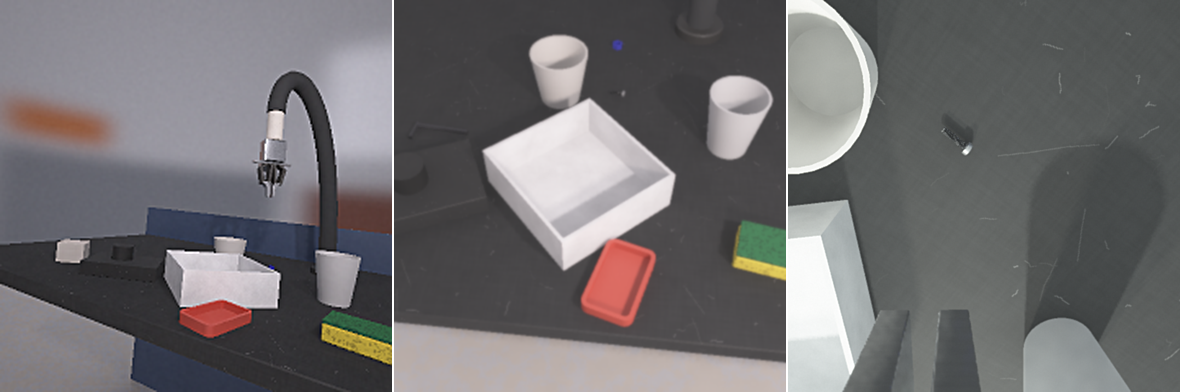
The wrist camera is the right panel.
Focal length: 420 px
**Question:** Of the surface at column 1130, row 299 and the bolt seen at column 958, row 141, which has the smaller depth?
**Answer:** The nearer one is the bolt seen at column 958, row 141.

**Question:** From this vantage point, how far off is the surface at column 919, row 5? No need to be exact.
**Answer:** Depth: 27 centimeters.

**Question:** What is the distance between the camera and the surface at column 1130, row 18? No need to be exact.
**Answer:** It's 28 centimeters away.

**Question:** Where along the depth axis is the surface at column 989, row 303, counting from the camera? No need to be exact.
**Answer:** It's 35 centimeters away.

**Question:** Which lies at a shorter distance from the camera: the surface at column 1169, row 62 or the surface at column 1030, row 285?
**Answer:** The surface at column 1169, row 62 is the nearer one.

**Question:** How much distance separates the camera from the surface at column 1045, row 266? No need to be exact.
**Answer:** The surface at column 1045, row 266 sits about 34 centimeters away.

**Question:** The bolt seen at column 958, row 141 and the surface at column 1130, row 18: distance? No need to be exact.
**Answer:** Close to 14 centimeters.

**Question:** How far would I have to move to get from the surface at column 919, row 5 to the surface at column 1045, row 266 in a straight line? No need to be exact.
**Answer:** Roughly 21 centimeters in a straight line.

